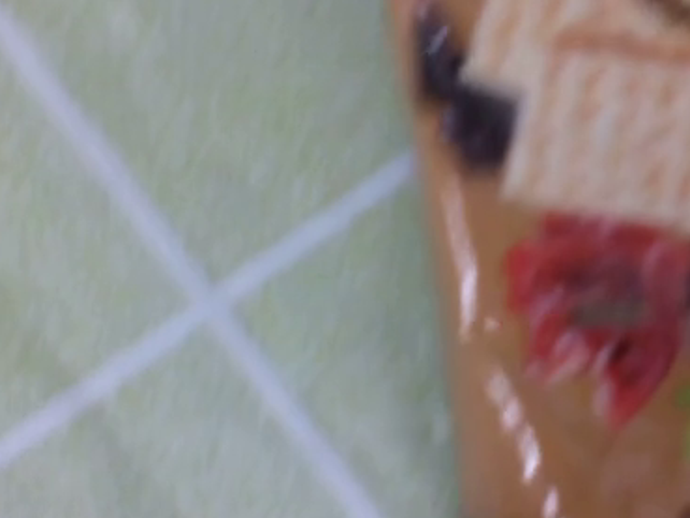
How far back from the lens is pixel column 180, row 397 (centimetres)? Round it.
Approximately 13 cm.
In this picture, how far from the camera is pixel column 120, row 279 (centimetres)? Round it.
About 13 cm.
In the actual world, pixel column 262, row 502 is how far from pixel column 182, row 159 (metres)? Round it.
Somewhere around 0.04 m.
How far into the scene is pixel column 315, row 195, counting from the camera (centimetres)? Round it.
About 13 cm.
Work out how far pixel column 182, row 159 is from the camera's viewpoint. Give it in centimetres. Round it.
The camera is 13 cm from pixel column 182, row 159.
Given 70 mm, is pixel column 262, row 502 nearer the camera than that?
No
